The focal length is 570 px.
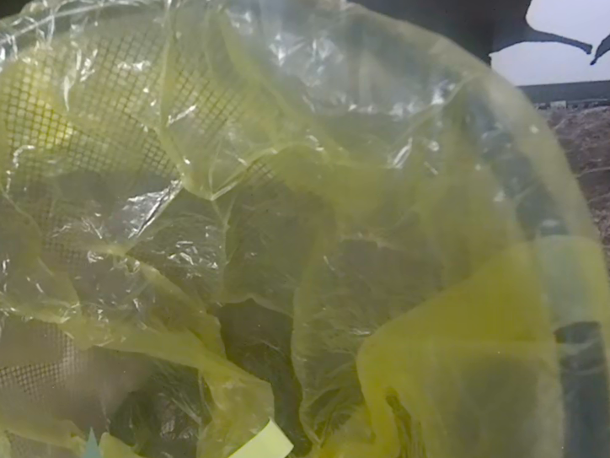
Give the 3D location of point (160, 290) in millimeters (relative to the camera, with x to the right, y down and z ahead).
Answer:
(-77, 31, 293)

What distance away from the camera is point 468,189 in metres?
0.156

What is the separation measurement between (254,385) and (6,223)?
0.593 feet

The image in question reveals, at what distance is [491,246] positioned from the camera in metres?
0.148

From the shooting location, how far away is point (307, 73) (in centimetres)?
17.2

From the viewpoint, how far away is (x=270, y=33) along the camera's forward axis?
17.5 cm

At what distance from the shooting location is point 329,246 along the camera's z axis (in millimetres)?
227

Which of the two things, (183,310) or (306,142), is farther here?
(183,310)

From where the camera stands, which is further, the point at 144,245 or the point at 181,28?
the point at 144,245

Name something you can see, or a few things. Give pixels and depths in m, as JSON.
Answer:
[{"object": "bin", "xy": [580, 294], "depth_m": 0.130}]

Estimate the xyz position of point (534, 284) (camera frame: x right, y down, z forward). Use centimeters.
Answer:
(4.5, 1.2, 13.4)

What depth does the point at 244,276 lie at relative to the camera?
0.299 metres

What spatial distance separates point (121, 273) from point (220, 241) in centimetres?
5.2

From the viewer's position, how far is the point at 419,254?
7.23 inches

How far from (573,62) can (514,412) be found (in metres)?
0.434

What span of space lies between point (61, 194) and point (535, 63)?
15.85 inches

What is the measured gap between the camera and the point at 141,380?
0.358 metres

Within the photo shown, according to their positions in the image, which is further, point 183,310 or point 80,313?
point 183,310
